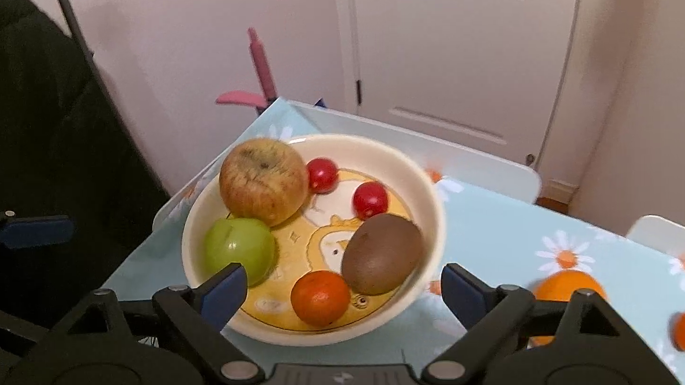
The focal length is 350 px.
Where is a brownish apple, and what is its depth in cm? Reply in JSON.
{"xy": [264, 174], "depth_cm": 25.6}
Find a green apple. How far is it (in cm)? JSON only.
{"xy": [232, 240], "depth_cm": 22.8}
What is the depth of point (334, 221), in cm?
29.4
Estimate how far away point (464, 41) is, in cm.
105.4
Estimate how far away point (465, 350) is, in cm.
6.3
